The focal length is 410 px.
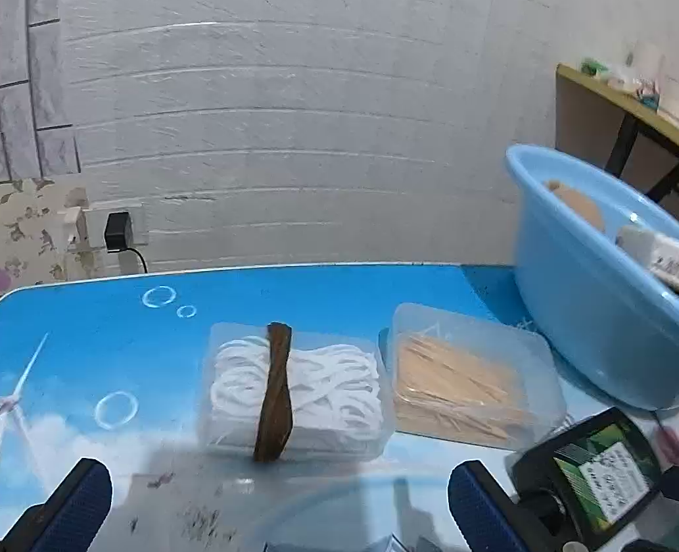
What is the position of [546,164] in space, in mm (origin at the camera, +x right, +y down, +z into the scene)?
(182, -103, 312)

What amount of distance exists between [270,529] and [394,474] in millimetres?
59

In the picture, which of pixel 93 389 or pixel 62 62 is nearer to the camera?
pixel 93 389

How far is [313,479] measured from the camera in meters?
0.150

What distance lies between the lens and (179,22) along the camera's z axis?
1.609 feet

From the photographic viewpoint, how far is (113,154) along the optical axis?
587 mm

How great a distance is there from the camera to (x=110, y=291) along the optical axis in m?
0.221

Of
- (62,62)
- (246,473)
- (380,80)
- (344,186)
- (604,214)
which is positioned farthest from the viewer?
(344,186)

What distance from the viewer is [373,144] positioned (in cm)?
71.2

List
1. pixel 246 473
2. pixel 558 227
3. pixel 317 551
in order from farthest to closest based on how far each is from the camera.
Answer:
pixel 558 227 → pixel 246 473 → pixel 317 551

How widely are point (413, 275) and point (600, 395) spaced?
157mm

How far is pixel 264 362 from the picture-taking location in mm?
154

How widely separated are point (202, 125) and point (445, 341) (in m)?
0.572

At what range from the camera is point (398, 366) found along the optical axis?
17.6cm

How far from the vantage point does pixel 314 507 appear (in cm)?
14.0

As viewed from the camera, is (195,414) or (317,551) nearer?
(317,551)

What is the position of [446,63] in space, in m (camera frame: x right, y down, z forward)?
(0.201, -0.384, 0.637)

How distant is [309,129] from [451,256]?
455mm

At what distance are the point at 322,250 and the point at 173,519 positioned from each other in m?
0.727

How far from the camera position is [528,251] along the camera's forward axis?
24.9 centimetres

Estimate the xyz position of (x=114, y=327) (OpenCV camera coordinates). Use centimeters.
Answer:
(-12.4, 2.6, 19.7)

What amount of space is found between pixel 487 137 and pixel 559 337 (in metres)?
0.634

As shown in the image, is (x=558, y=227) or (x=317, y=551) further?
(x=558, y=227)
